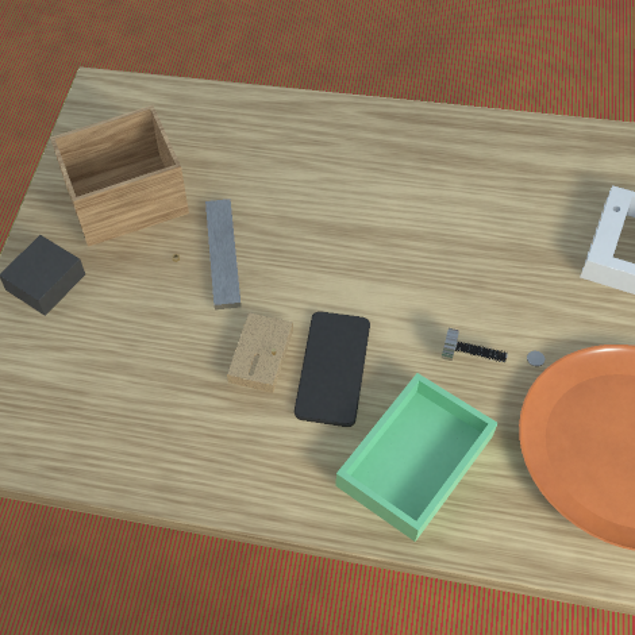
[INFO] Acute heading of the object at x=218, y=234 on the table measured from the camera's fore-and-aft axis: 8 deg
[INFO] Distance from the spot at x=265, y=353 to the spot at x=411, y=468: 8.7 inches
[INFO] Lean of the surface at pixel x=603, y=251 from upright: 90 deg
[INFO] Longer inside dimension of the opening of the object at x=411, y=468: 5.7 inches
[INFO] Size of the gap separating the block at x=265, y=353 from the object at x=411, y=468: 5.1 inches
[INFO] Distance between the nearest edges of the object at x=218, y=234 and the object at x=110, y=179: 1.0 inches
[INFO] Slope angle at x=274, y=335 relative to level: 0 deg
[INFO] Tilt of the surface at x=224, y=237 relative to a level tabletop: 0 deg
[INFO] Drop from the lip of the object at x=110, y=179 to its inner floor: 3.6 inches
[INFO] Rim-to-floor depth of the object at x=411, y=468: 1.1 inches
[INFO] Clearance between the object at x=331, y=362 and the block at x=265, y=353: 0.8 inches
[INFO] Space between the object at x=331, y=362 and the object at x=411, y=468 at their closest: 1.1 inches
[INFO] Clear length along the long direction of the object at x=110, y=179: 5.3 inches
